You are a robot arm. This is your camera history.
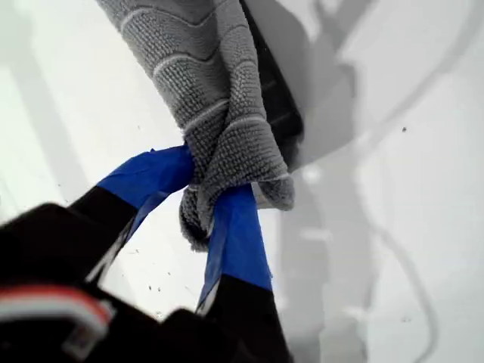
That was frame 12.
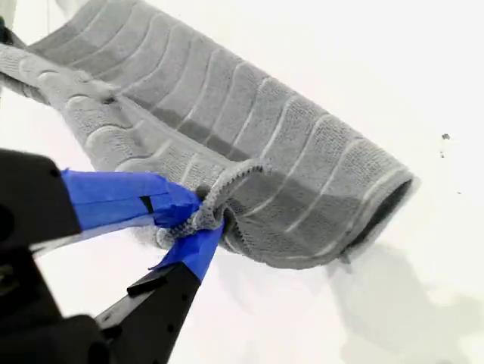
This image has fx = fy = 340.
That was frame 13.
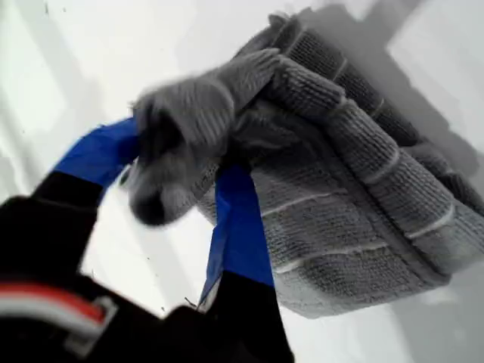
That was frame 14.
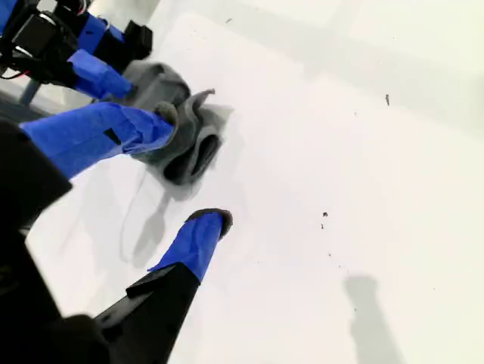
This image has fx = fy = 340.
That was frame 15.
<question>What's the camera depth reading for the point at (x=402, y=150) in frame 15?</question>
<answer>I'd say 21.4 cm.</answer>
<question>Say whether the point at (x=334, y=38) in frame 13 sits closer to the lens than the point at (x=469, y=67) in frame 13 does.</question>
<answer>no</answer>
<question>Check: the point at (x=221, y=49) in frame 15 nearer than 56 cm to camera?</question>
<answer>yes</answer>
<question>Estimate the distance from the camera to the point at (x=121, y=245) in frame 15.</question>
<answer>The camera is 39.5 cm from the point at (x=121, y=245) in frame 15.</answer>
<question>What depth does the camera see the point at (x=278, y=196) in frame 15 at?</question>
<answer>It's about 26.6 cm away.</answer>
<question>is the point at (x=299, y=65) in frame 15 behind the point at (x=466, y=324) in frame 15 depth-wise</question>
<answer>yes</answer>
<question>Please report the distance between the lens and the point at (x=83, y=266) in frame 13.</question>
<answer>Roughly 40.3 cm.</answer>
